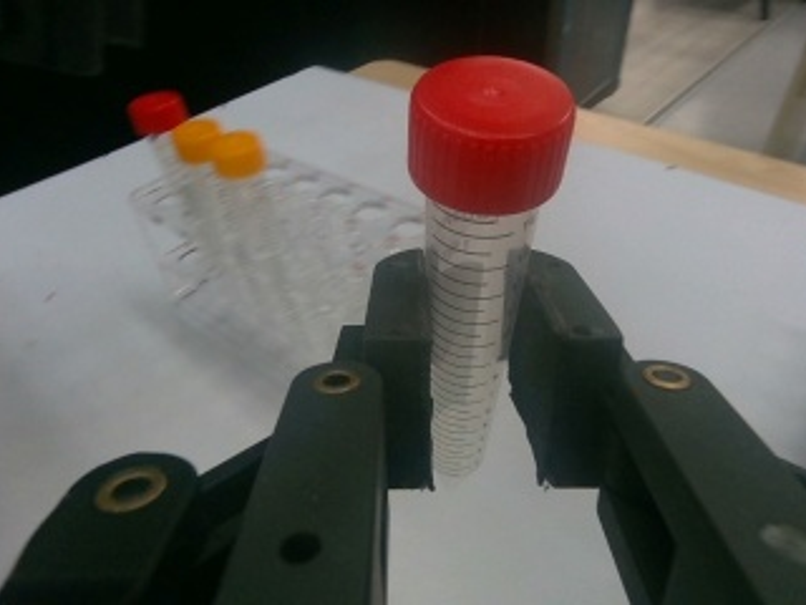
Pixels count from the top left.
Quick one: tapping the orange cap at (240, 157) to move it nearer the red cap at (492, 109). right or left side, as seen in the image?
Answer: left
If the image is turned a quarter turn clockwise, does the orange cap at (240, 157) end up lower or higher than the red cap at (492, 109)?
Answer: higher
First claim: the red cap at (492, 109) is nearer the camera than the orange cap at (240, 157). Second claim: the orange cap at (240, 157) is nearer the camera than the red cap at (492, 109). Which is true, the second claim or the first claim?
Answer: the first claim
If depth keying removed only the more distant of the orange cap at (240, 157) and the red cap at (492, 109), would the red cap at (492, 109) stay in the picture?
Answer: yes
